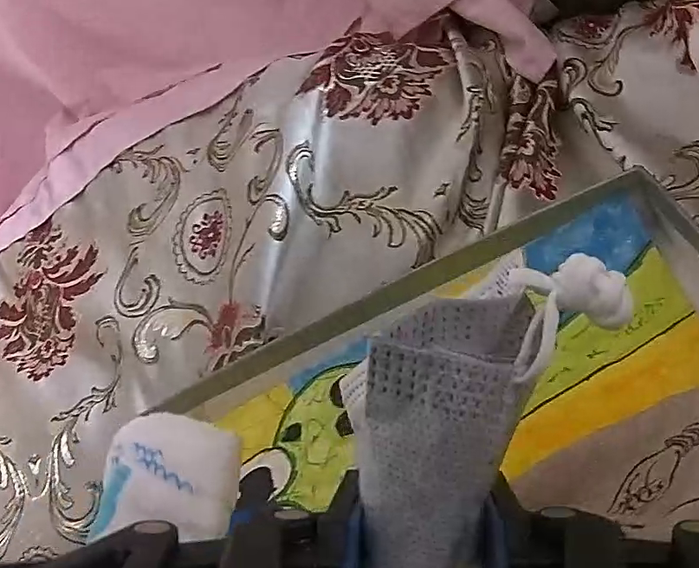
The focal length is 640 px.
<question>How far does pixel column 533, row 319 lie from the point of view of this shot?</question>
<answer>11.1cm</answer>
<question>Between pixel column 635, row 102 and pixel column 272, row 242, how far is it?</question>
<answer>25.8cm</answer>
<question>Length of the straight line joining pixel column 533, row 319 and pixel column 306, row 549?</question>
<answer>5.6cm</answer>
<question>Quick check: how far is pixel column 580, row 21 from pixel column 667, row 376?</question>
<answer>37.7cm</answer>
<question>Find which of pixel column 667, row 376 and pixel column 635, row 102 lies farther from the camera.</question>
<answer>pixel column 635, row 102</answer>
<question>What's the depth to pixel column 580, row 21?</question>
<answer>49.1cm</answer>
